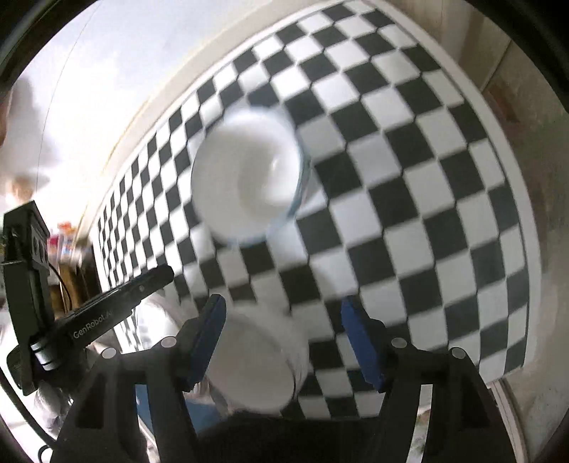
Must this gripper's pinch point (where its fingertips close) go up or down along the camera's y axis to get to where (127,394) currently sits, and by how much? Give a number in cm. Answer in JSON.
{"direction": "down", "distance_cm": 1.8}

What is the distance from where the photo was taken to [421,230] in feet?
0.556

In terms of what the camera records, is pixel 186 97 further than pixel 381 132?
Yes

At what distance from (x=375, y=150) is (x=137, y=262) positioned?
45.3cm

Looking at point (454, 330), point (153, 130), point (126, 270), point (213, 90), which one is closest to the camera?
point (454, 330)

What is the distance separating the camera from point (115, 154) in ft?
1.198

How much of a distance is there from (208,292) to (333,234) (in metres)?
0.190

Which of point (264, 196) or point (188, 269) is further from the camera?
point (188, 269)

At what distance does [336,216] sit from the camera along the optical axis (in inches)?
8.03

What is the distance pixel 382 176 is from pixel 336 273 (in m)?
0.103

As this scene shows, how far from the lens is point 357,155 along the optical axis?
188 mm

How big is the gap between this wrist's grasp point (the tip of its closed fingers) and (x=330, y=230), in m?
0.103

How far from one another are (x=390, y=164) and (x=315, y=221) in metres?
0.092

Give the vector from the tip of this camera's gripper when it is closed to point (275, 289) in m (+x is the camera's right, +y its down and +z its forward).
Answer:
(-0.009, 0.015, 0.113)

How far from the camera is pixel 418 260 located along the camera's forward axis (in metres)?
0.173

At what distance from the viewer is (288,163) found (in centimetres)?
21.8

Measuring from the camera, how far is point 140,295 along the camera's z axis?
166 millimetres

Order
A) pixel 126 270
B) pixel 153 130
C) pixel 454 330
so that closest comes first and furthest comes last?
pixel 454 330
pixel 153 130
pixel 126 270

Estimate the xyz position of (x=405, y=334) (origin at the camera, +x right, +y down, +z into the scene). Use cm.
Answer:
(12.3, 9.0, 18.2)

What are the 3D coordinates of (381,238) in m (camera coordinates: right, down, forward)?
(0.091, -0.005, 0.187)

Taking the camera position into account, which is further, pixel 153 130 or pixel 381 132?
pixel 153 130

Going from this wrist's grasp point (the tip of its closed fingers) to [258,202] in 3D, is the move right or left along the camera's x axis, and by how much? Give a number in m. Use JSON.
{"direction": "left", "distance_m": 0.027}

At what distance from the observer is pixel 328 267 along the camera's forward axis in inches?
8.38

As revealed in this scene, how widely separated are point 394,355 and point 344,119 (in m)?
0.206

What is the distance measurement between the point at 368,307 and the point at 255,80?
299mm

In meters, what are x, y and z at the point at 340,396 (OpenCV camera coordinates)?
(0.072, 0.189, 0.218)

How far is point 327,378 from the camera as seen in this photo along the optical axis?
22.3cm
